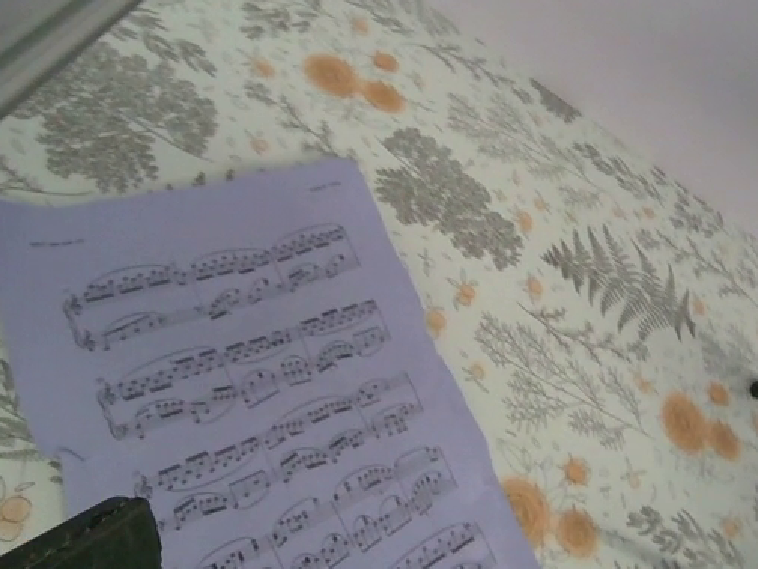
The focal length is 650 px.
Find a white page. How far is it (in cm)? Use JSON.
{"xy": [235, 384], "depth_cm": 33.4}
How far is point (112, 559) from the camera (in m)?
0.084
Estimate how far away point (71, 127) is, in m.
0.352
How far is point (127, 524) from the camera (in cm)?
8.7
